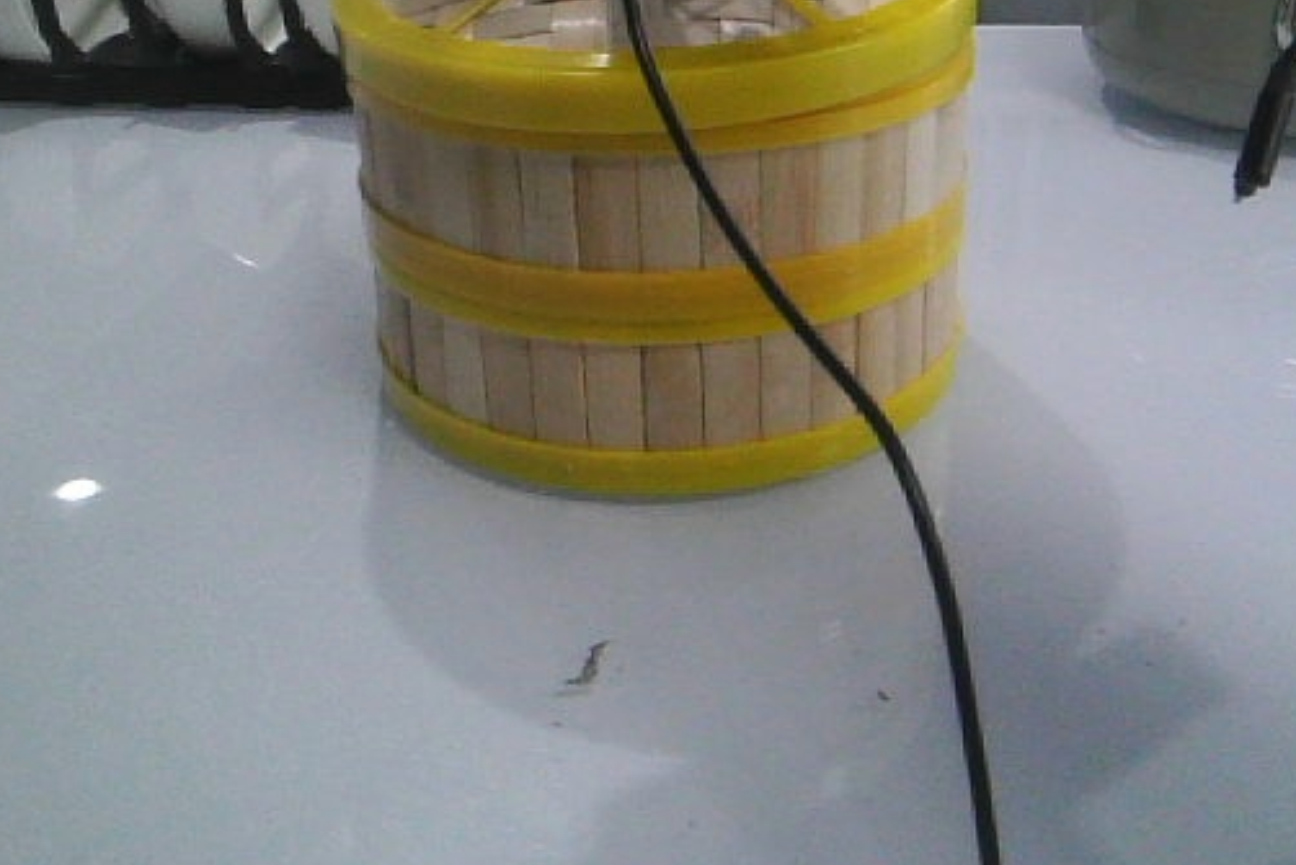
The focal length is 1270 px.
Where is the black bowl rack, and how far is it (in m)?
(107, 45), 0.844 m
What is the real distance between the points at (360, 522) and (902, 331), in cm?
18.3
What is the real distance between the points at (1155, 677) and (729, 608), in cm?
11.6
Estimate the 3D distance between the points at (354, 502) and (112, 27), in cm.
58.8
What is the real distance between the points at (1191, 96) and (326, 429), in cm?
48.1
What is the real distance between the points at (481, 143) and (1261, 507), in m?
0.27
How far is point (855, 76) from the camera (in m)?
0.36
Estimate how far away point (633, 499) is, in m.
0.40
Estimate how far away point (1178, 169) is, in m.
0.68
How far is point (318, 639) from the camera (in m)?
0.35
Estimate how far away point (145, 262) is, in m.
0.58
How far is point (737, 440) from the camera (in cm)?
39.5
